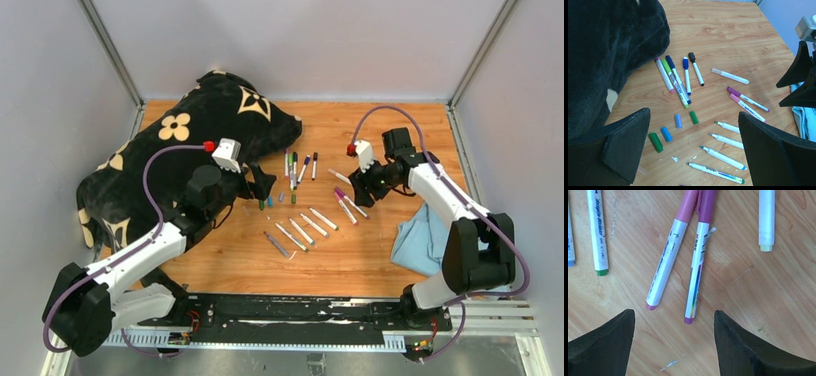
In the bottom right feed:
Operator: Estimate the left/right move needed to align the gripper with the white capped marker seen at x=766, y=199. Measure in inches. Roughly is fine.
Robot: 3in to the right
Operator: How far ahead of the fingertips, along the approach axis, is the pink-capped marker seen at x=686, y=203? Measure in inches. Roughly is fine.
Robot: around 4in
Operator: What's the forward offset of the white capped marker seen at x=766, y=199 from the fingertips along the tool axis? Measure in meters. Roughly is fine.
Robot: around 0.10m
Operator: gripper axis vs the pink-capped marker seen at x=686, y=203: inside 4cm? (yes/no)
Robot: yes
